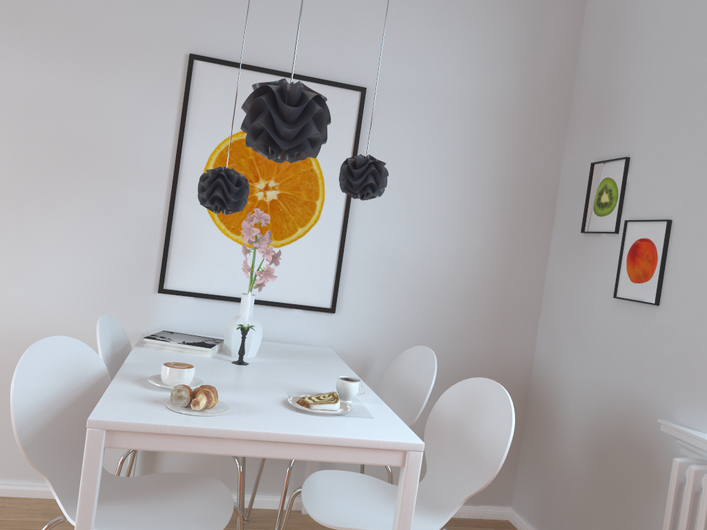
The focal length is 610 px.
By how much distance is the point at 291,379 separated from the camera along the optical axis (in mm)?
2100

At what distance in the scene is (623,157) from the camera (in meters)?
2.57

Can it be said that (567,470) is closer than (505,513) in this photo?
Yes

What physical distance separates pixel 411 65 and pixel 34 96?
1.66m

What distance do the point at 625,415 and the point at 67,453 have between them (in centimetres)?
200

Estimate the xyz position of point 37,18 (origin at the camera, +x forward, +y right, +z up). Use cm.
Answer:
(254, -124, 100)

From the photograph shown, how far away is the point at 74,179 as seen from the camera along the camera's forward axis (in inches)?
102

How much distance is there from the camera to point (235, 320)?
2350mm

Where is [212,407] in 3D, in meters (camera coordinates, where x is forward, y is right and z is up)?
(1.64, -0.33, -0.40)

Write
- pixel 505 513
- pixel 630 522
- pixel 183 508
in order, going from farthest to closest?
pixel 505 513 → pixel 630 522 → pixel 183 508

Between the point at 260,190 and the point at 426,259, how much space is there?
0.85 meters

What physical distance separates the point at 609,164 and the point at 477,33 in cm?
88

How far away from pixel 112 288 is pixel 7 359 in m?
0.52

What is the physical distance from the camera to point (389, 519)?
1845 millimetres

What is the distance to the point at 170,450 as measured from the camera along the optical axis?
1469 millimetres

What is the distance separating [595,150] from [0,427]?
288 centimetres

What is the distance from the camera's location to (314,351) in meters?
2.69

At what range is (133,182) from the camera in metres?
2.65

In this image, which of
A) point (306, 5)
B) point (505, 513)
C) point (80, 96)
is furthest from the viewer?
point (505, 513)

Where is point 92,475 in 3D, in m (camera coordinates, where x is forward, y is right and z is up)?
(1.43, -0.57, -0.51)

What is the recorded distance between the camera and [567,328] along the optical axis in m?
2.82

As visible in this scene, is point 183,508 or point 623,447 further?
point 623,447

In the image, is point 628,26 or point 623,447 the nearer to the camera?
point 623,447
